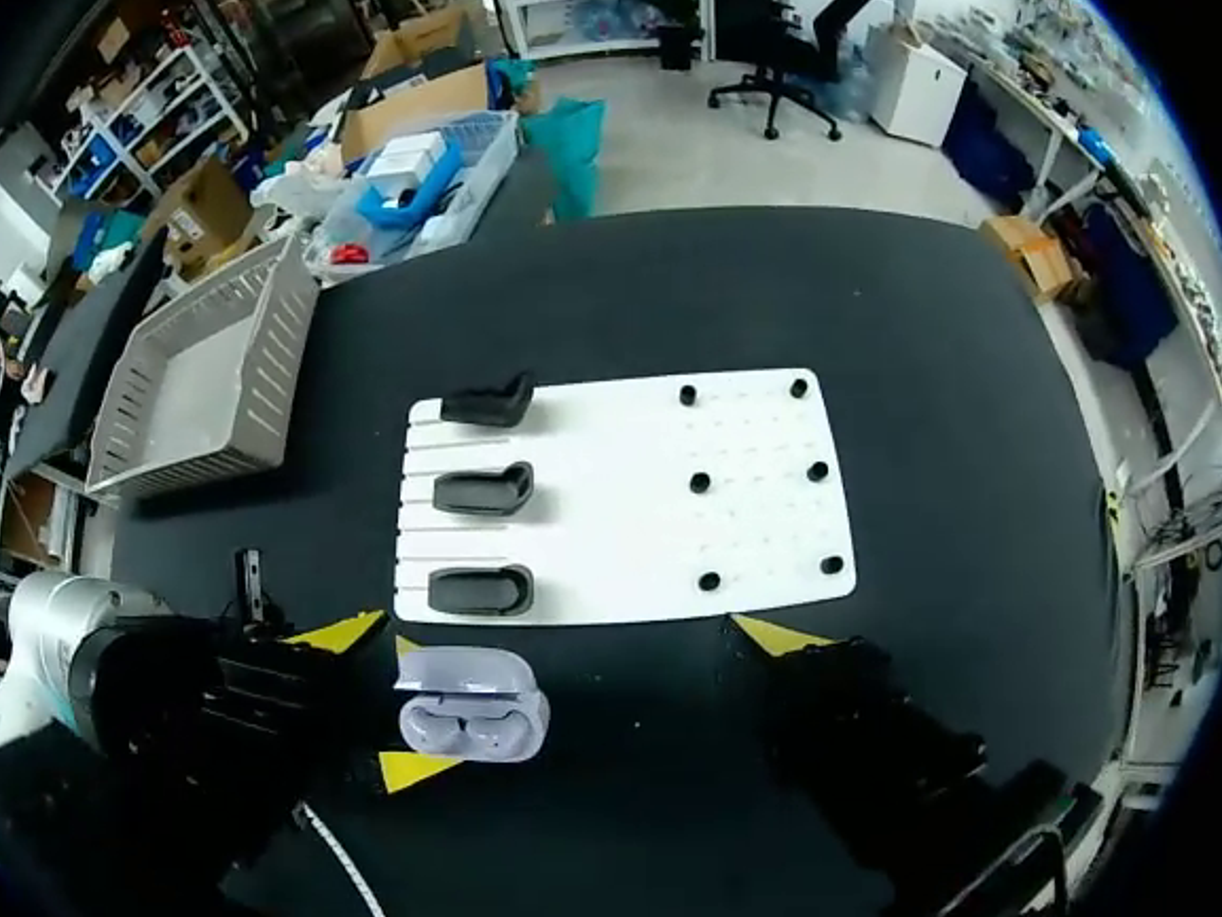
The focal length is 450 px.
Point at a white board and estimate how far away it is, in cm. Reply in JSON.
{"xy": [617, 538], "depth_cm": 26.6}
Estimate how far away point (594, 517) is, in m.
0.273
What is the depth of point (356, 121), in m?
0.723
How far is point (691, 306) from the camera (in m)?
0.325
